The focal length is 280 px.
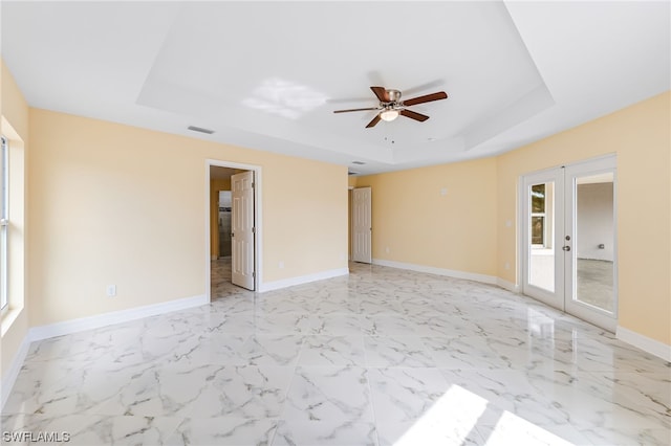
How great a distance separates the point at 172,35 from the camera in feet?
7.07

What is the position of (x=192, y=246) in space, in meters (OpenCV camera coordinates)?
(-2.10, 0.35, 4.14)

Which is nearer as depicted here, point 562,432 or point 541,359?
point 562,432

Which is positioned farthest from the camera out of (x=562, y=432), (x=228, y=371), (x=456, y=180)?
(x=456, y=180)

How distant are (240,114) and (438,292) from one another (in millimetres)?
4167

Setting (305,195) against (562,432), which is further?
(305,195)

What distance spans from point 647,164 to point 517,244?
7.78ft

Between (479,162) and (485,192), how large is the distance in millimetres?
613

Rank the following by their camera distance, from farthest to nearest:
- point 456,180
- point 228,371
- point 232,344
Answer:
point 456,180 > point 232,344 > point 228,371

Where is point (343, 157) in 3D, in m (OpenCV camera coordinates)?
(0.15, -1.27, 5.48)

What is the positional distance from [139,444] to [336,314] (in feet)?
8.10

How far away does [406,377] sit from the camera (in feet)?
7.50

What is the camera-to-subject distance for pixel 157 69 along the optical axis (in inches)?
106

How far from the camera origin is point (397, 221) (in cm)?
720

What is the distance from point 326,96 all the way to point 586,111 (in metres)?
2.90

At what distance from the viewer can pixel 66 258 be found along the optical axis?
3141 millimetres

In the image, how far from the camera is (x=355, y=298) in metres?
4.55

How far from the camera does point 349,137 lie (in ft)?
16.5

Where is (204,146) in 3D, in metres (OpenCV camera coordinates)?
(-1.96, -1.15, 4.23)

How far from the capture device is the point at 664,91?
2605 millimetres

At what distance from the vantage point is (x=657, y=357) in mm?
2602

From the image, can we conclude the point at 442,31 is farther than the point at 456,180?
No

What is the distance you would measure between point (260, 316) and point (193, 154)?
2.52 meters
